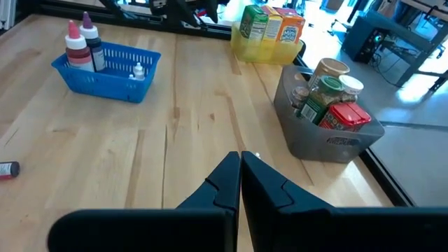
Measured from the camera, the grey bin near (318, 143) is 0.36 m away.
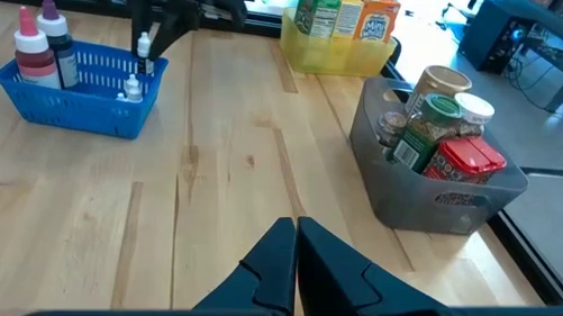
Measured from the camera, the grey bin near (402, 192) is 0.36 m away.
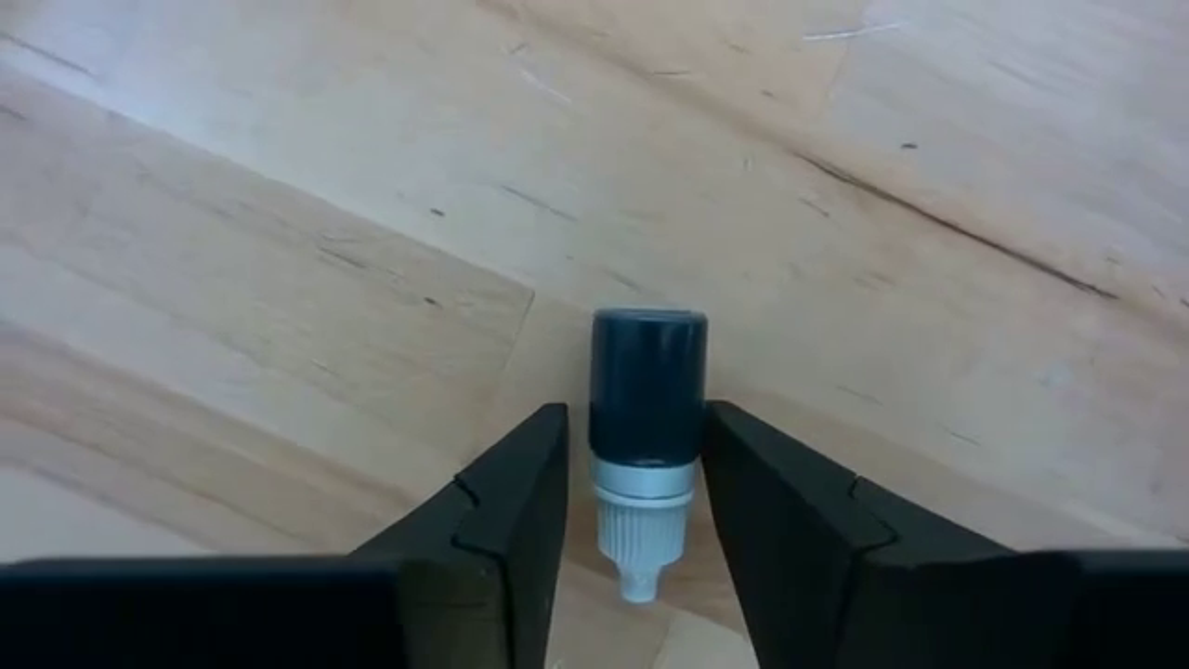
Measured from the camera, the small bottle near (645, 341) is 0.09 m away.
